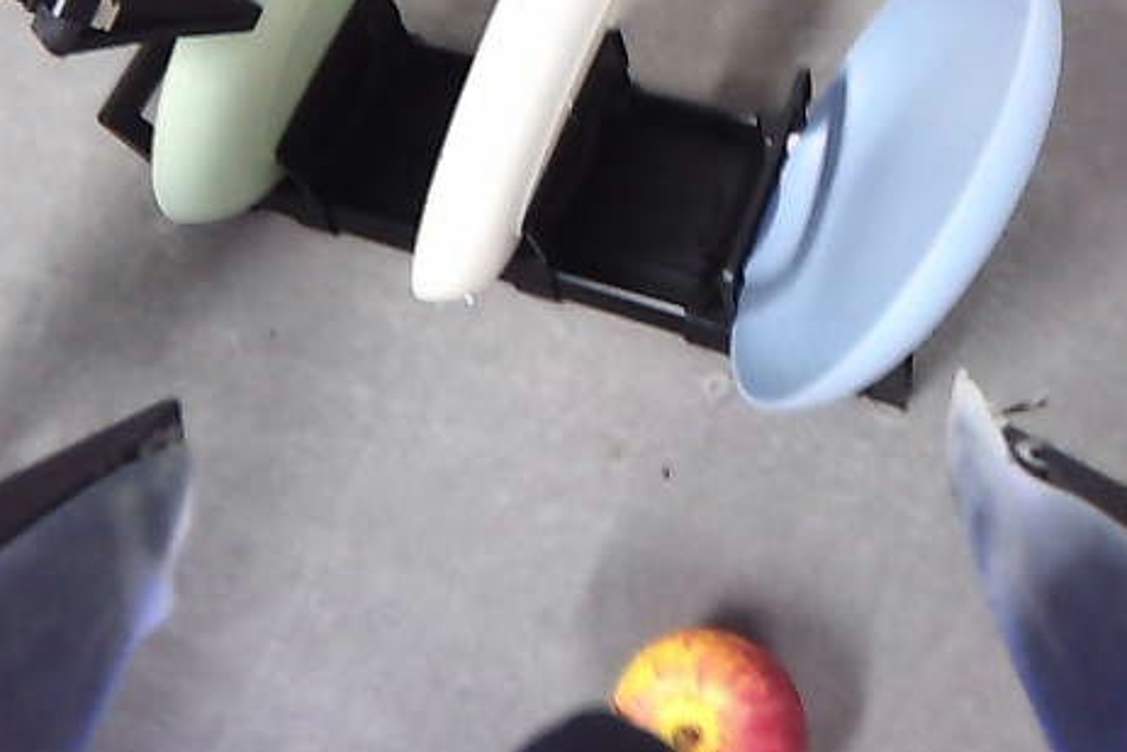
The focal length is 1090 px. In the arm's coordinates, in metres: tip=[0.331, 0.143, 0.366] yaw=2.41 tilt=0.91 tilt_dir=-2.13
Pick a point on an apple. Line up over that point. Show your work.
Apple: at (714, 711)
Spot straight below the gripper: (750, 699)
Gap right in the image ≈ -0.013 m
Gap up in the image ≈ -0.004 m
Image right, in the arm's axes = (cos(yaw), sin(yaw)) = (cos(2.41), sin(2.41)) = (-0.744, 0.668)
Image up, in the arm's axes = (-sin(yaw), cos(yaw)) = (-0.668, -0.744)
Move = gap right * image right + gap up * image up = -0.013 * (-0.744, 0.668) + (-0.004) * (-0.668, -0.744) = (0.012, -0.006) m
New position = tip + move = (0.331, 0.143) + (0.012, -0.006) = (0.343, 0.137) m
Length of the move = sqrt(0.012^2 + (-0.006)^2) = 0.013 m
Lined up before the move (within 0.02 m)? 0.013 < 0.02, so yes
